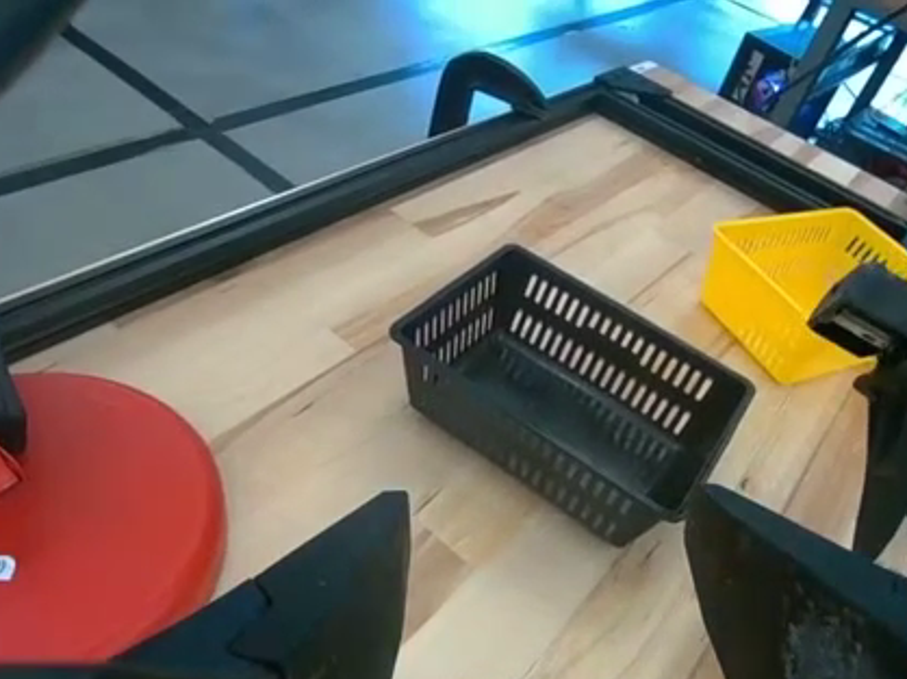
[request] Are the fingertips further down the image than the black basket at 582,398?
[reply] Yes.
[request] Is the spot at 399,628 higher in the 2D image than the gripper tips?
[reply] No.
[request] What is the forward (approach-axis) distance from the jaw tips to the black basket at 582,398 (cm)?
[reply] ~27.7 cm.
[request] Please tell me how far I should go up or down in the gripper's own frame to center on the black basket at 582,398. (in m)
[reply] 0.083 m down.
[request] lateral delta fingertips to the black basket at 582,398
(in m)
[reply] 0.039 m right.
